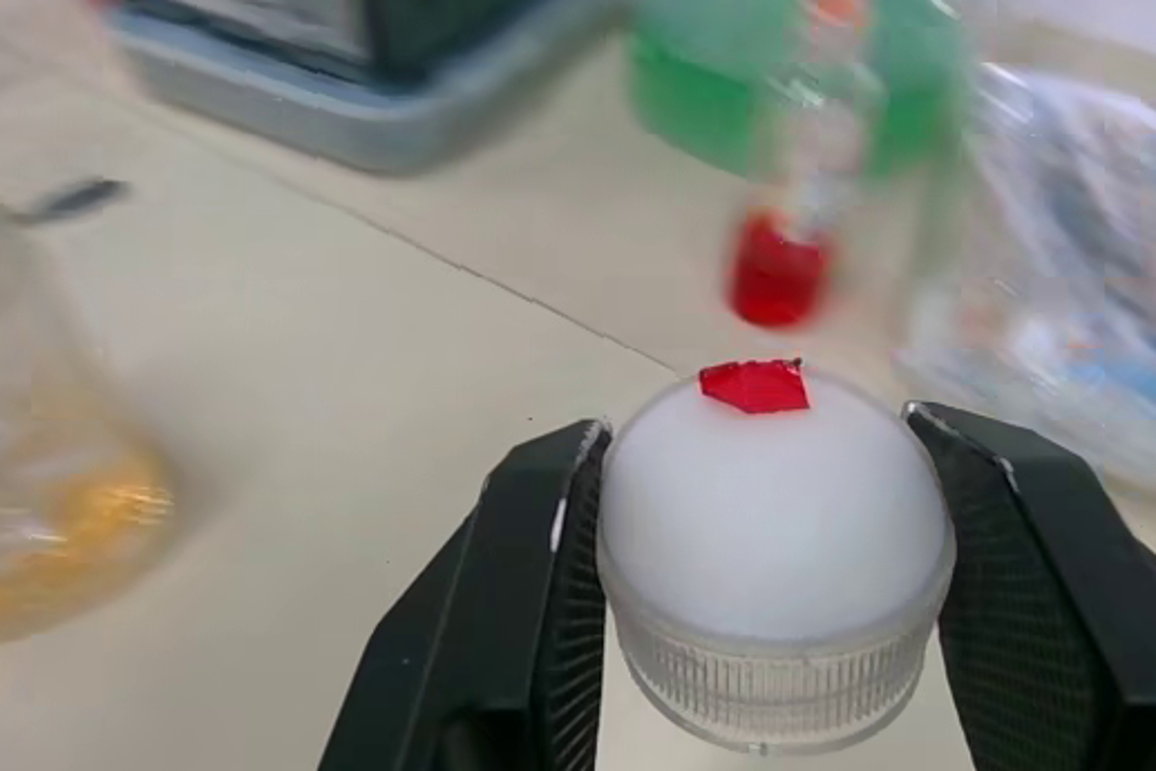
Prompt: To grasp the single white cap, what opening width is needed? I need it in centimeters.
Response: Something like 3.4 cm.

